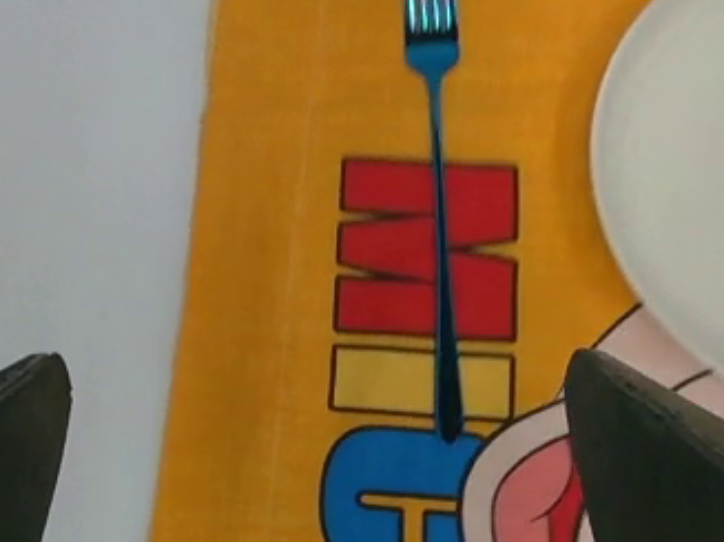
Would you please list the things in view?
Fork, white plate, printed orange mat or cloth, gripper fingers

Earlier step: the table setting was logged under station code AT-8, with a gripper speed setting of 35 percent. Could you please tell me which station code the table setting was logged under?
The table setting was logged under station code AT-8.

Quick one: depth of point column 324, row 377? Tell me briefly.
35.5 centimeters from the camera.

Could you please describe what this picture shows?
A fork with a bluish sheen lies on an orange mat or cloth printed with colorful letters and a cartoon design, beside a white plate, with dark gripper fingers at the lower edges.

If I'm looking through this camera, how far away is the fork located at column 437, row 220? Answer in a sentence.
It's roughly 36.6 centimeters from the lens.

